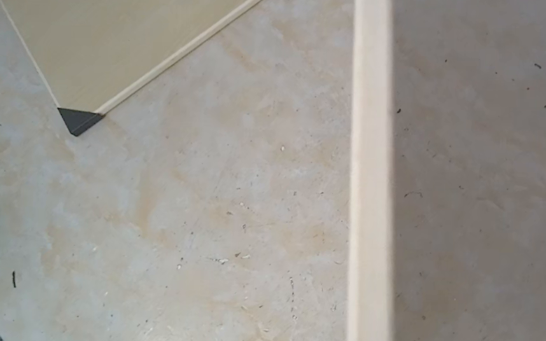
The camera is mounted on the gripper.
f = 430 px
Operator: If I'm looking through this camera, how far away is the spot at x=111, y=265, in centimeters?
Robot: 43.8 cm
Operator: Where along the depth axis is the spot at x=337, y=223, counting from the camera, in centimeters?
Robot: 38.5 cm
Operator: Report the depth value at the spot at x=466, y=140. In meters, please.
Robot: 0.370 m
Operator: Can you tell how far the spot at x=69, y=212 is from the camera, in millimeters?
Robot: 468 mm
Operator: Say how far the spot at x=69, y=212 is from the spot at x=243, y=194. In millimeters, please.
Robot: 173 mm
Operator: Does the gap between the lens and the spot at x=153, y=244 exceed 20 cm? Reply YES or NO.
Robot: YES
